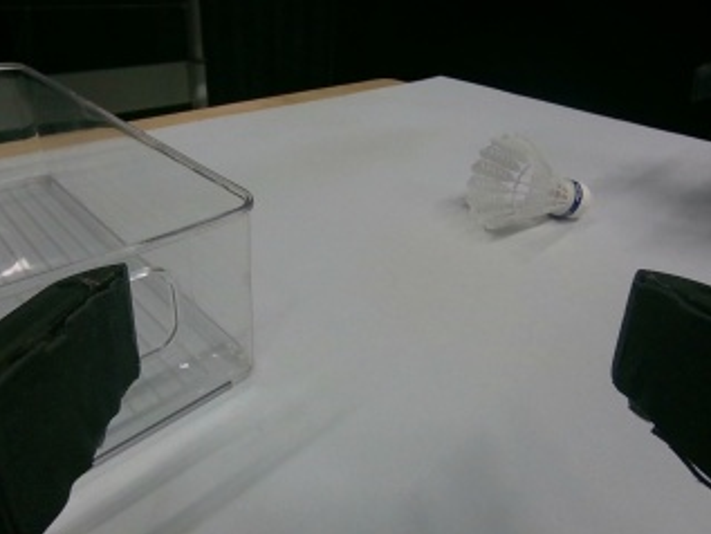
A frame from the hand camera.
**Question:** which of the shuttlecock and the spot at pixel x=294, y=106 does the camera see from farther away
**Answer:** The spot at pixel x=294, y=106.

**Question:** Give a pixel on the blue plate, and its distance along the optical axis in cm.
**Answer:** Not in the image.

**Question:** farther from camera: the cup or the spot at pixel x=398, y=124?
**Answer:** Cup not found.

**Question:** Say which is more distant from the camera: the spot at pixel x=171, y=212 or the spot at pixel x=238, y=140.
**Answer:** The spot at pixel x=238, y=140.

